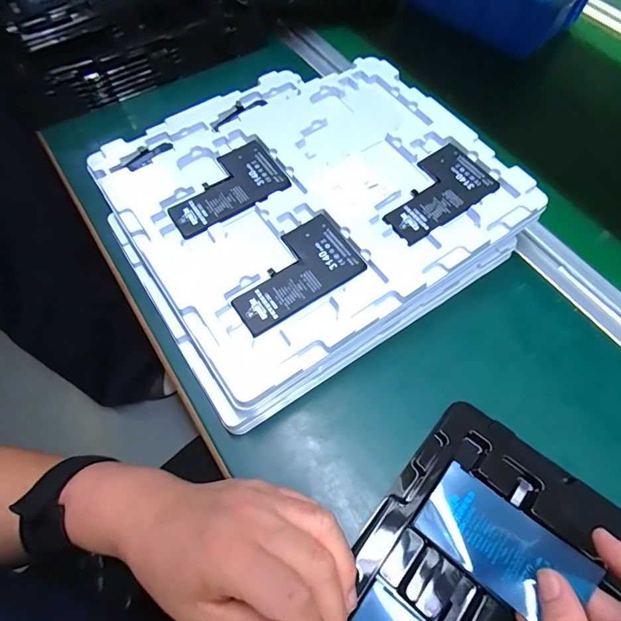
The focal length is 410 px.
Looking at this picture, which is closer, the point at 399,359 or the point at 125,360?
the point at 399,359

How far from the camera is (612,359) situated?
317mm

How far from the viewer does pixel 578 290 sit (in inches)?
13.63

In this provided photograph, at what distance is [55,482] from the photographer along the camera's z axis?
0.274 m

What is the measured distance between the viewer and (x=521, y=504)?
0.265 m

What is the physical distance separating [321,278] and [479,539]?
0.641 ft

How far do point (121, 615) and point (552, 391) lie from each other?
0.331m

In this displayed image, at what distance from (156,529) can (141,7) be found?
1.728 ft

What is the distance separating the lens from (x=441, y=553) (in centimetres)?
25.6

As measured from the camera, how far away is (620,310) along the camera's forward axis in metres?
0.341

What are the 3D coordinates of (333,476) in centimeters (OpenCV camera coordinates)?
(1.6, 11.3, 28.1)

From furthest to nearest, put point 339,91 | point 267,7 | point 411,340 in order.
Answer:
point 267,7 > point 339,91 > point 411,340

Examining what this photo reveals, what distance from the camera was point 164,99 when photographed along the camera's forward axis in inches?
18.42

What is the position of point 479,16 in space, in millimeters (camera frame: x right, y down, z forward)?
(196, -341, 479)

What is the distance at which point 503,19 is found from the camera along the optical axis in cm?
47.2

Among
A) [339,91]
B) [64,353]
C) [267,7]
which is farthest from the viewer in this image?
[64,353]

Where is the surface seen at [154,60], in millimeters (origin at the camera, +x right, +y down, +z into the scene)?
(-168, -268, 442)

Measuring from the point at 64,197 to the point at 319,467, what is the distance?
481mm

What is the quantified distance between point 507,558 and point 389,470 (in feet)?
0.274

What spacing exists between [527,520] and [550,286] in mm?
186

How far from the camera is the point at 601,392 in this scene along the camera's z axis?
30.6 centimetres

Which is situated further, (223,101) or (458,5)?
(458,5)

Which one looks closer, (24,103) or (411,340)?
(411,340)
